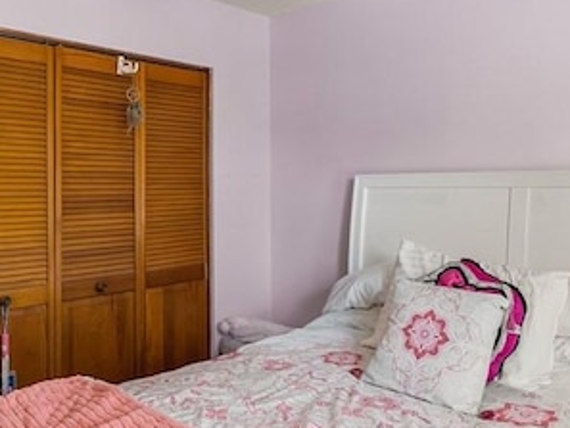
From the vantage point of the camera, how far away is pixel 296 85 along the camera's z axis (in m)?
3.52

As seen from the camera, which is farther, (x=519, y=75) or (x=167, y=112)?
(x=167, y=112)

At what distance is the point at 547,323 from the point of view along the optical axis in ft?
6.54

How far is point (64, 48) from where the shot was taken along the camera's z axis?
2733 millimetres

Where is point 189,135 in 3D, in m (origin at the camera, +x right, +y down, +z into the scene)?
(-0.54, -0.45, 3.30)

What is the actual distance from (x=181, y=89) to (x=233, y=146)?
474 millimetres

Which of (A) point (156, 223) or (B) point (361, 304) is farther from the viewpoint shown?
(A) point (156, 223)

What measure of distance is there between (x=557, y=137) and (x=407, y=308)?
43.4 inches

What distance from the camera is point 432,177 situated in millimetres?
2833

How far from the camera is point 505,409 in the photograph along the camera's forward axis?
1734 millimetres

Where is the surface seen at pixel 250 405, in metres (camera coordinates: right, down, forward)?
(-0.10, 0.55, 1.74)

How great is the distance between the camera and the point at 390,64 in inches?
120

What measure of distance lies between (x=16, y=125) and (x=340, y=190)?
5.53 ft

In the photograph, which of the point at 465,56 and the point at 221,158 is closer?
the point at 465,56

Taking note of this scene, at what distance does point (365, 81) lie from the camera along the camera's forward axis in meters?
3.17

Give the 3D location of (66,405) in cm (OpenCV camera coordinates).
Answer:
(-60, 52, 165)

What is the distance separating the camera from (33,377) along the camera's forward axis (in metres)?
2.69

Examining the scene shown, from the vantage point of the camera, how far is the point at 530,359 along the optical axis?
193 centimetres

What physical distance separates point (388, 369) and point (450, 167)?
4.14ft

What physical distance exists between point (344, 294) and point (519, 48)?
4.38ft

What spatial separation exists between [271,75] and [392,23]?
92cm
